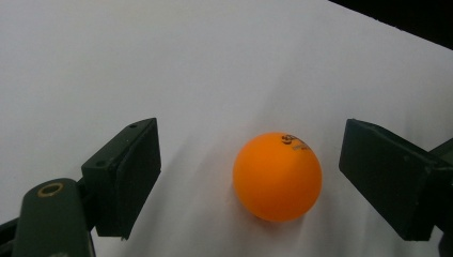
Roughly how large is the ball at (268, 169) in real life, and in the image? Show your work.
Actual span ≈ 3.8 cm
Endpoints: (244, 145), (309, 209)
Span in pixels = sqrt((309 - 244)^2 + (209 - 145)^2) = 91 px
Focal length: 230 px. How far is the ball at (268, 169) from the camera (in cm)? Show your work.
Depth = focal length * actual span / span in pixels = 230 * 3.8 / 91 = 9.6 cm
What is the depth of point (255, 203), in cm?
9.5
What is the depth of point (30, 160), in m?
0.111
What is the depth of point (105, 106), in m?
0.133
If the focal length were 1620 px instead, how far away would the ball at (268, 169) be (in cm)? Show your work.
Depth = focal length * actual span / span in pixels = 1620 * 3.8 / 91 = 67.6 cm
